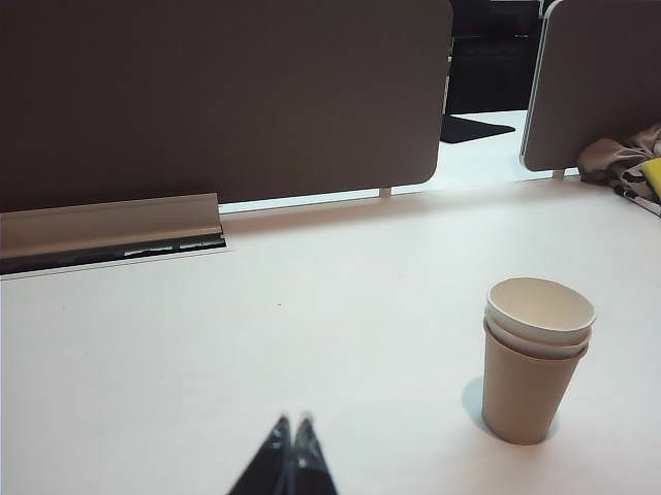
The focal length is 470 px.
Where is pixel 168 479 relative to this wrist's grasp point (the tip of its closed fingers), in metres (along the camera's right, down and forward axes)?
(-0.115, 0.130, 0.248)

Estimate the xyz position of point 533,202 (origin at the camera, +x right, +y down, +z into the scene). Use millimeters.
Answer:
(352, -84, 854)

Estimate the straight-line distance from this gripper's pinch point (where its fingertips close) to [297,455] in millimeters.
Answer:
293

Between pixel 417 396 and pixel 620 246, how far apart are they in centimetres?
45.3

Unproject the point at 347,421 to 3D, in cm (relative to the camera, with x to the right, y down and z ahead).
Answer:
(0.7, 14.4, 39.1)

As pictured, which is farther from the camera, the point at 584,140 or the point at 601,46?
the point at 584,140

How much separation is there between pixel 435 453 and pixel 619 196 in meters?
0.73

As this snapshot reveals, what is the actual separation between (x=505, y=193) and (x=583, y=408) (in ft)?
1.84

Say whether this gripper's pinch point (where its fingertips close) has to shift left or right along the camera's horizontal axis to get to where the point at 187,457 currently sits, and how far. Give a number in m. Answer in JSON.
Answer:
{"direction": "left", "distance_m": 0.107}

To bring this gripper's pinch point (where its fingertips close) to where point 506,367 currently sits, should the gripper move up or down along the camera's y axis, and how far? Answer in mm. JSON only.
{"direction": "down", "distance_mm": 48}

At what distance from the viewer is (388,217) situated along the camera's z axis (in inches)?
31.31

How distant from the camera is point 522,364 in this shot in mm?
331

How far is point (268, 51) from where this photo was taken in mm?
699

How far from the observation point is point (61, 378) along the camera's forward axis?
440mm

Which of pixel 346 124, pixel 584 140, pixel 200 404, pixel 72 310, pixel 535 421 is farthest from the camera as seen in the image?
pixel 584 140

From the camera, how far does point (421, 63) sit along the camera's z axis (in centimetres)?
77.9

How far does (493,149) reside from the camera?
120.0 centimetres

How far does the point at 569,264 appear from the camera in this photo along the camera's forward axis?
63.6 cm

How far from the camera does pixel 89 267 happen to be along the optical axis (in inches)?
25.15

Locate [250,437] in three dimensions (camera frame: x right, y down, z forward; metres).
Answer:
(-0.071, 0.151, 0.376)

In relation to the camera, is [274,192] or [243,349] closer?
[243,349]

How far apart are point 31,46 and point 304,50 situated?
363mm

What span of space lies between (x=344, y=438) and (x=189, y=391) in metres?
0.15

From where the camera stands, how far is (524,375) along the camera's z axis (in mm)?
335

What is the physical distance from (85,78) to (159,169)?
155mm

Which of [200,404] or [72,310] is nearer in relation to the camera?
[200,404]

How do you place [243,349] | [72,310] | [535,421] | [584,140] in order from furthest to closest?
1. [584,140]
2. [72,310]
3. [243,349]
4. [535,421]
